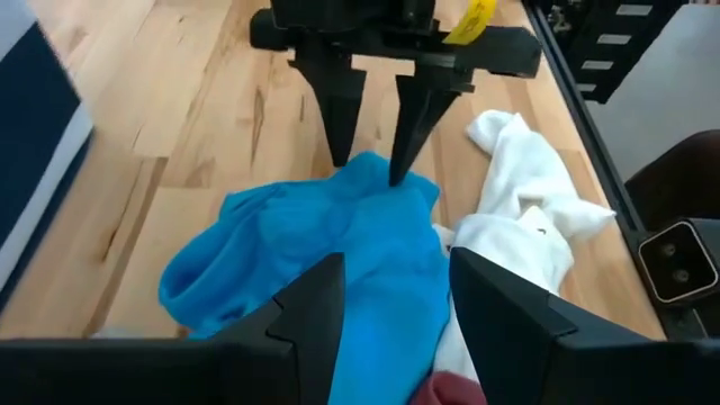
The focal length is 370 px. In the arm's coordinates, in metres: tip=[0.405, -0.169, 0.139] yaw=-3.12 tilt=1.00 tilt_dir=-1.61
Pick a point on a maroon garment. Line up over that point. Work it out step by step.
Maroon garment: pixel (446, 388)
Spot straight below the gripper: (367, 359)
Error right in the picture ≈ 0.040 m
Error up in the picture ≈ -0.014 m
Picture right, in the arm's axes = (cos(yaw), sin(yaw)) = (cos(-3.12), sin(-3.12)) = (-1.000, -0.022)
Picture up, in the arm's axes = (-sin(yaw), cos(yaw)) = (0.022, -1.000)
Move = error right × picture right + error up × picture up = 0.040 × (-1.000, -0.022) + (-0.014) × (0.022, -1.000) = (-0.040, 0.013) m
Target = tip + move = (0.405, -0.169) + (-0.040, 0.013) = (0.365, -0.156) m
Distance to move = √((-0.040)² + 0.013²) = 0.042 m
Lined up already (within 0.02 m)? 0.042 ≥ 0.02, so no
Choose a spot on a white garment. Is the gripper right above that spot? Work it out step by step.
White garment: pixel (533, 214)
Spot straight below the gripper: (367, 359)
Error right in the picture ≈ 0.114 m
Error up in the picture ≈ 0.093 m
Picture right, in the arm's axes = (cos(yaw), sin(yaw)) = (cos(-3.12), sin(-3.12)) = (-1.000, -0.022)
Picture up, in the arm's axes = (-sin(yaw), cos(yaw)) = (0.022, -1.000)
Move = error right × picture right + error up × picture up = 0.114 × (-1.000, -0.022) + 0.093 × (0.022, -1.000) = (-0.112, -0.096) m
Target = tip + move = (0.405, -0.169) + (-0.112, -0.096) = (0.293, -0.265) m
Distance to move = √((-0.112)² + (-0.096)²) = 0.148 m
Lined up (within 0.02 m)? 0.148 ≥ 0.02, so no
